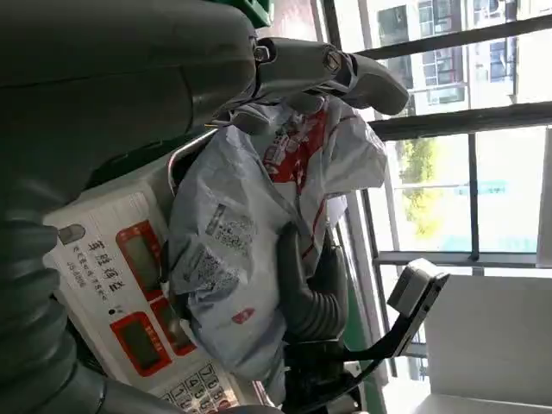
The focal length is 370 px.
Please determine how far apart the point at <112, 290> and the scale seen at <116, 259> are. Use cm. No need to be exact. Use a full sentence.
Taking depth into account, the point at <112, 290> and the scale seen at <116, 259> are 3 centimeters apart.
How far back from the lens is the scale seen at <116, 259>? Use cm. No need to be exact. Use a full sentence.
The scale seen at <116, 259> appears at a camera distance of 36 centimeters.
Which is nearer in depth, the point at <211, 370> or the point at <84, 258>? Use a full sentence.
Between the point at <211, 370> and the point at <84, 258>, the one that comes first in depth is the point at <84, 258>.
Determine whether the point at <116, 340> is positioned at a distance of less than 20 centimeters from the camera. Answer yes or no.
no
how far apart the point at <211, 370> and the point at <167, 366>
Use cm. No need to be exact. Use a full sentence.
The vector from the point at <211, 370> to the point at <167, 366> has a length of 6 centimeters.
